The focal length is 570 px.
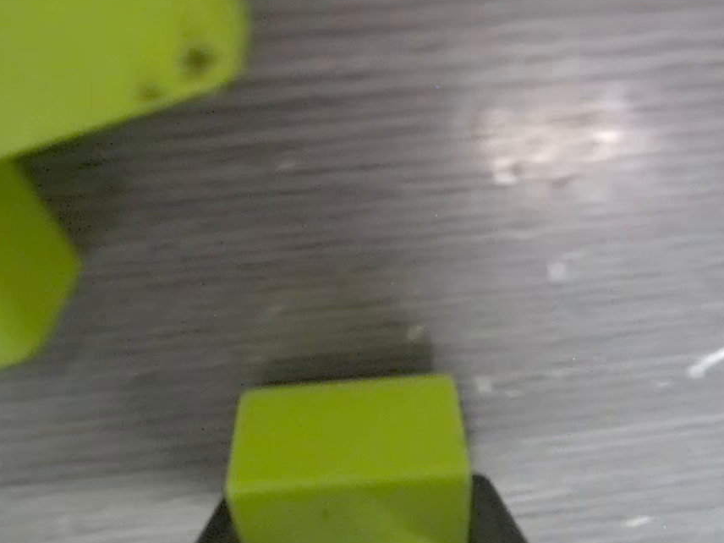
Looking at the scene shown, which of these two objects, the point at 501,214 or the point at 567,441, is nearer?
the point at 501,214

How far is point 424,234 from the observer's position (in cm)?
7.2

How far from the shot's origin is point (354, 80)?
0.194 ft

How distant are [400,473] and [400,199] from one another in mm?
32

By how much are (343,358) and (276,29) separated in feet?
0.149

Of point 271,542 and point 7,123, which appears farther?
point 271,542

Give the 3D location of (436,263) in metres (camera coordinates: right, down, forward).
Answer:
(0.010, -0.001, 0.075)

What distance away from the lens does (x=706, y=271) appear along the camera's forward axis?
81mm

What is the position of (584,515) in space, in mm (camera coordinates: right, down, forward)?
(42, 42, 115)

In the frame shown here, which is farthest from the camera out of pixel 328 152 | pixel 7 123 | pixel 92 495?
pixel 92 495

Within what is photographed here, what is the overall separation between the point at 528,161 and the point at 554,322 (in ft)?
0.086

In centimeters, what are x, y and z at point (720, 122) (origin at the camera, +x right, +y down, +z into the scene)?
(4.3, -1.7, 6.7)

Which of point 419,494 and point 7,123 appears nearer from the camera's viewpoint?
point 7,123

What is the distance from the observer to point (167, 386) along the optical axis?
0.084 m

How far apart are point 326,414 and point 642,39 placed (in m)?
0.058

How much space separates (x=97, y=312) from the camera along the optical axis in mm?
74

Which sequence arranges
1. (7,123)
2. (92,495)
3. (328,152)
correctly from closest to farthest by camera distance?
1. (7,123)
2. (328,152)
3. (92,495)

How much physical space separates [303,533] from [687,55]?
0.072 m

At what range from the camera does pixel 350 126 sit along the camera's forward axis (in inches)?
2.46

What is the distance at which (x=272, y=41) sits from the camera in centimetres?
5.6

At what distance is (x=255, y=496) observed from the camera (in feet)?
0.250

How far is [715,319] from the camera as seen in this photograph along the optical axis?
87 millimetres
